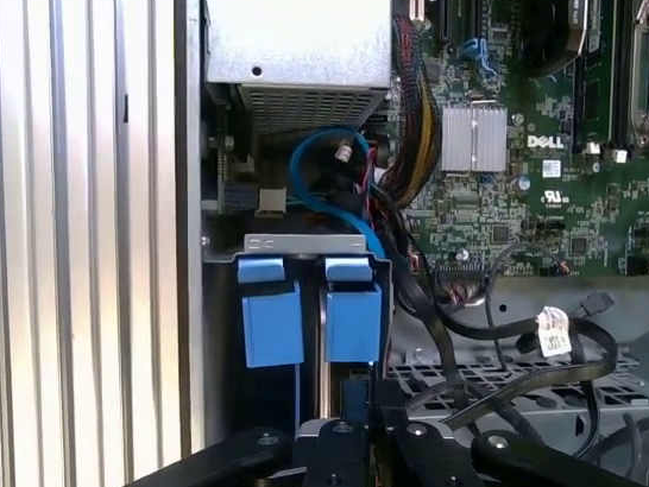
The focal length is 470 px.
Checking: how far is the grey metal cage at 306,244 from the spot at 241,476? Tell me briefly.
~8.9 centimetres
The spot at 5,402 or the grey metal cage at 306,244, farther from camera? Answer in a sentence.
The spot at 5,402 lies farther out.
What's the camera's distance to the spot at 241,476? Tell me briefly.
Estimated at 9.8 centimetres.
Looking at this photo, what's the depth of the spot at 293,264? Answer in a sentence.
The spot at 293,264 sits about 17.7 centimetres away.
